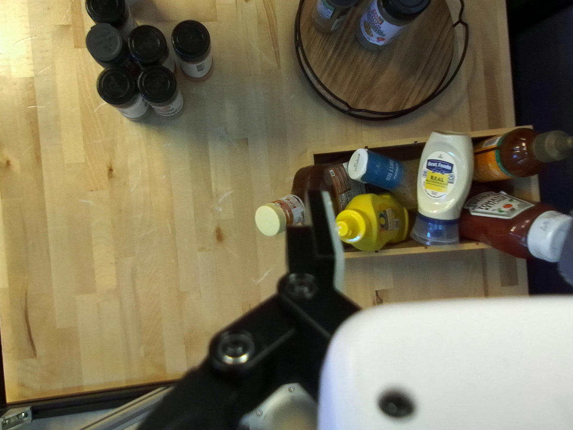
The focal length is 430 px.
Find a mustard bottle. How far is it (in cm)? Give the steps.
Location: (372, 224)
Opposite edges: (362, 194), (381, 247)
Size in pixels = sqrt((381 - 362)**2 + (247 - 194)**2) = 56 px
Physical size ~ 7.1 cm
Depth = focal length * physical size / size in pixels = 430 * 7.1 / 56 = 54.5 cm
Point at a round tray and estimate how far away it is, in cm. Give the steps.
Location: (380, 83)
Opposite edges: (296, 51), (466, 51)
Size in pixels = 466 - 296 = 170 px
Physical size ~ 25.4 cm
Depth = focal length * physical size / size in pixels = 430 * 25.4 / 170 = 64.2 cm
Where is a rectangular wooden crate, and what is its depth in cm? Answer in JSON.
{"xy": [405, 148], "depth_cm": 57.2}
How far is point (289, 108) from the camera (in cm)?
62.9
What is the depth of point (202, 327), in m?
0.616
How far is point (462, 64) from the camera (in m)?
0.655
